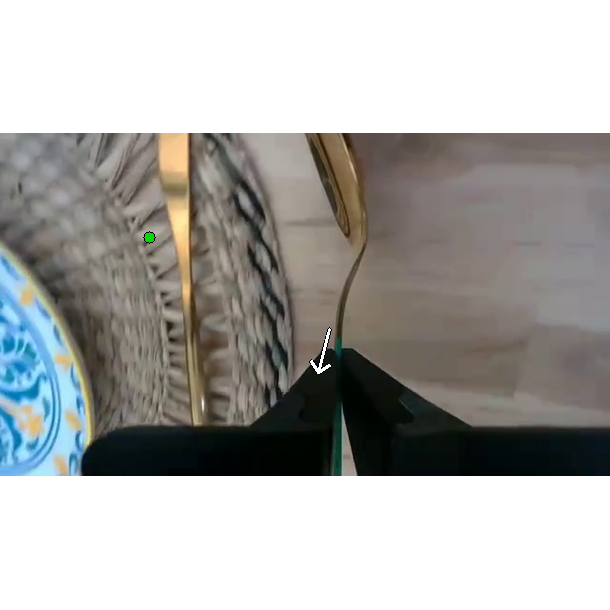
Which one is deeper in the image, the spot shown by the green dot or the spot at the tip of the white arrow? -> the spot shown by the green dot
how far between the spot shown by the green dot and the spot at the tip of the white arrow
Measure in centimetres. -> 11.0 cm
